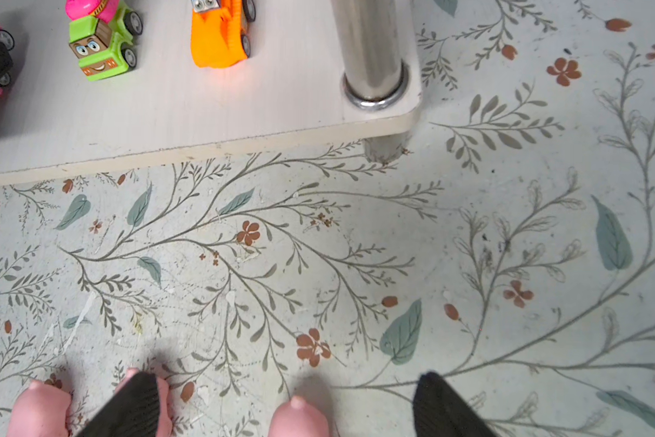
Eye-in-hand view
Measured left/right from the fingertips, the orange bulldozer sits 3.1 cm left.
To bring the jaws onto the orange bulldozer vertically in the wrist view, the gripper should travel 7.4 cm up.
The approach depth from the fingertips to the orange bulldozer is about 13.5 cm.
